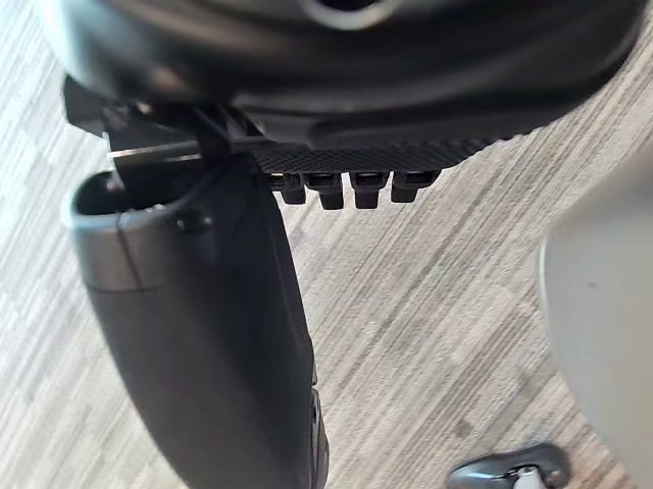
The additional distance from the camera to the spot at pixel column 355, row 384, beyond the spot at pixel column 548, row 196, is 82mm.
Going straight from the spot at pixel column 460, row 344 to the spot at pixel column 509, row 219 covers 239mm.
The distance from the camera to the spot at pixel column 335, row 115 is 51mm.
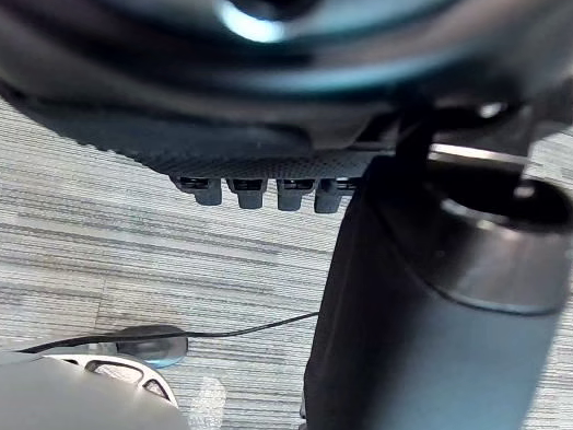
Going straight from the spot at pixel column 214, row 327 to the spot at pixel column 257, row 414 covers 183mm.
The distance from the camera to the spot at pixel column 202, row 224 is 612mm.
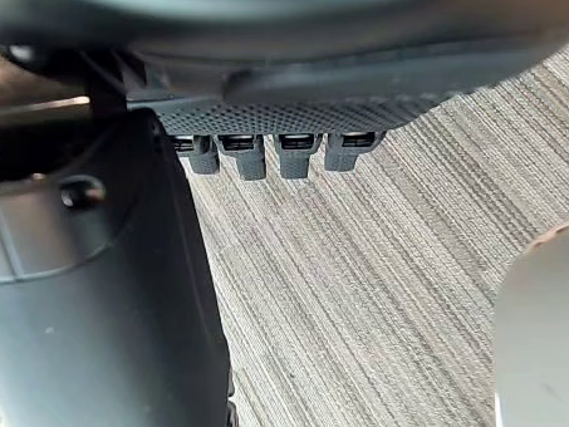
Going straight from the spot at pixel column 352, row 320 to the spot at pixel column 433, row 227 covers 181mm.
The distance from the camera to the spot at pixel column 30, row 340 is 45mm.
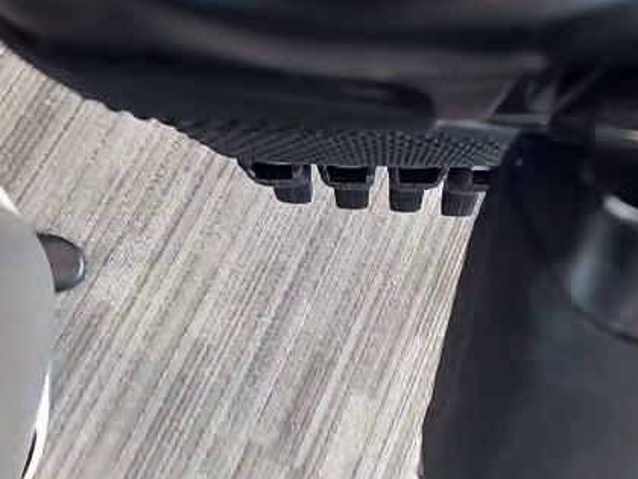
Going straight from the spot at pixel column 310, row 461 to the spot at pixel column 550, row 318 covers 594mm.
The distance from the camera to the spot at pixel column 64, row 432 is 539mm.
